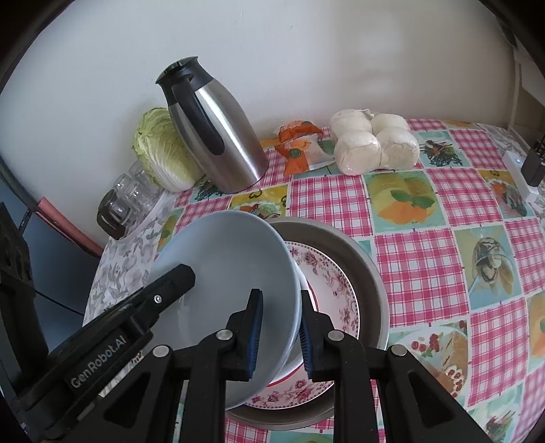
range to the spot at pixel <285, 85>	37.7 centimetres
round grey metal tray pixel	<368, 262>
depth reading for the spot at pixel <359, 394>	4.4 centimetres
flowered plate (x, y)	<330, 279>
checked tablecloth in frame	yep
